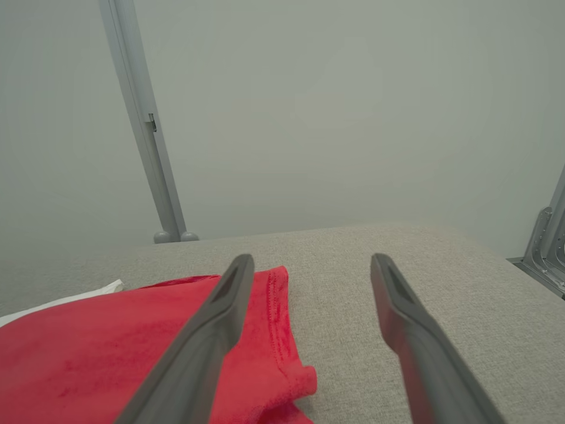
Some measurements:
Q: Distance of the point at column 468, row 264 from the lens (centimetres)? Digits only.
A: 30.3
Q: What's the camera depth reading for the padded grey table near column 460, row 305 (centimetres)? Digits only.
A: 23.9
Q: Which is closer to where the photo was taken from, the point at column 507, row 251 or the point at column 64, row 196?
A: point at column 64, row 196
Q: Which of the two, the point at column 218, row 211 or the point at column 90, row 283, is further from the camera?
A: point at column 218, row 211
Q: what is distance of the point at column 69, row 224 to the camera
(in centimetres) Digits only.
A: 68.7
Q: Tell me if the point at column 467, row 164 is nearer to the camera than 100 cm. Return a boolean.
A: True
